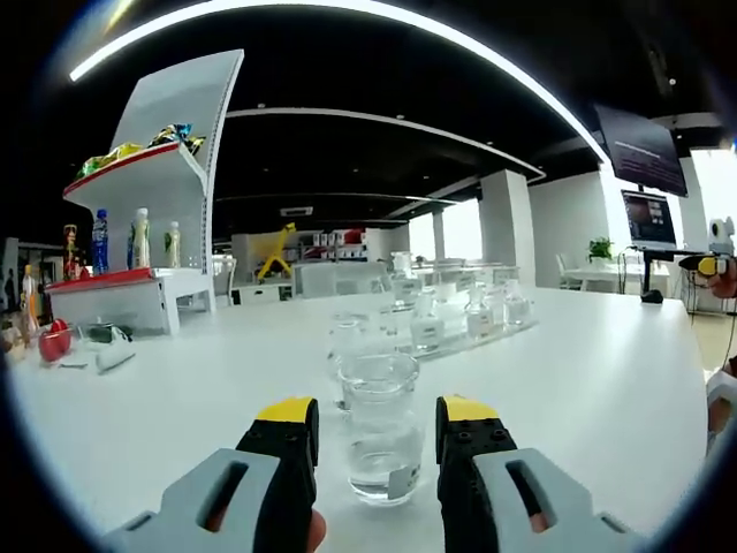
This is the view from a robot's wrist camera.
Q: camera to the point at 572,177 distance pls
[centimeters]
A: Roughly 348.6 cm from the viewpoint.
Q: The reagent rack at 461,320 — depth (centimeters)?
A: That's 36.8 cm.
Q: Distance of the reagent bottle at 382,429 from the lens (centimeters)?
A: Looks like 10.2 cm.
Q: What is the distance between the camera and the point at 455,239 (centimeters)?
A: Close to 555.2 cm.
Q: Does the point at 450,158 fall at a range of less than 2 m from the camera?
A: nope
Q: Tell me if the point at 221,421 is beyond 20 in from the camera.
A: nope
